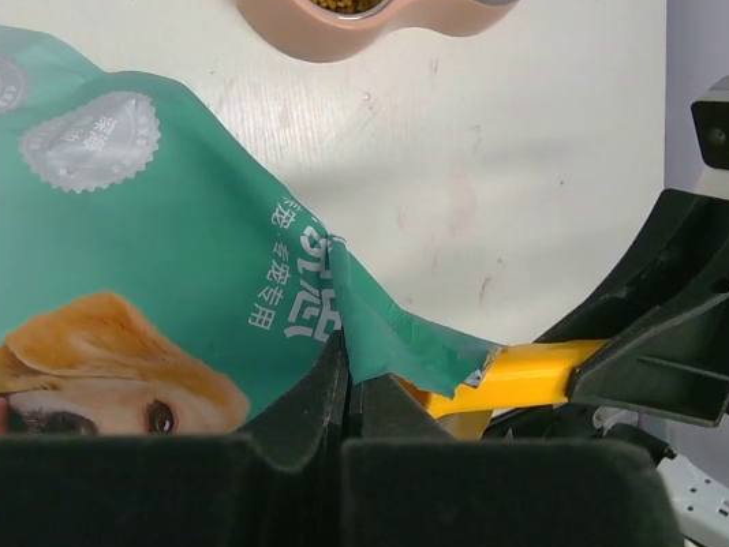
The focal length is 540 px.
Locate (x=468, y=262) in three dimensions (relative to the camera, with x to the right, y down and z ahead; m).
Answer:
(0.112, -0.012, 0.569)

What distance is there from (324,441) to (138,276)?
4.96 inches

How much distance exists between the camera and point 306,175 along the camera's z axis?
46.3cm

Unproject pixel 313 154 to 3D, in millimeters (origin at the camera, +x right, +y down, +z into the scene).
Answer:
(-44, -102, 463)

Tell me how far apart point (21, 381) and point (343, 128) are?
35.4 cm

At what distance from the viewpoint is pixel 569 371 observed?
0.222 meters

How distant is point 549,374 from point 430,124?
0.357 metres

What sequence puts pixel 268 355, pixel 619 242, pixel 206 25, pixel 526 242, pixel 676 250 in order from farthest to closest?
1. pixel 619 242
2. pixel 526 242
3. pixel 206 25
4. pixel 676 250
5. pixel 268 355

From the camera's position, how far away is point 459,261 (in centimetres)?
56.1

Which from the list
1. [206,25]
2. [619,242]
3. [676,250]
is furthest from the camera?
[619,242]

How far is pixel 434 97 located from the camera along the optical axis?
1.708 feet

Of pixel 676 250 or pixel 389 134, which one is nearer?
pixel 676 250

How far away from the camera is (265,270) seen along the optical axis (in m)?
0.178

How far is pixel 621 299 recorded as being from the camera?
0.254m

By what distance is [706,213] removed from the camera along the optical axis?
0.258m

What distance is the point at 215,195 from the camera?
180 millimetres

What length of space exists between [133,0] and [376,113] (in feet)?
0.692

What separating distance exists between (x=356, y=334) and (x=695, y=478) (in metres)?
0.537

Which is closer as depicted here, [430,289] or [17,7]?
[17,7]

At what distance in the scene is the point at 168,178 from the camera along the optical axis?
0.181 m

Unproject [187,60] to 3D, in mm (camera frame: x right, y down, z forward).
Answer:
(-132, -159, 403)

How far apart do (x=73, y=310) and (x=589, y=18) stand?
64.8 centimetres

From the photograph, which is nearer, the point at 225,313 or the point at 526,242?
the point at 225,313
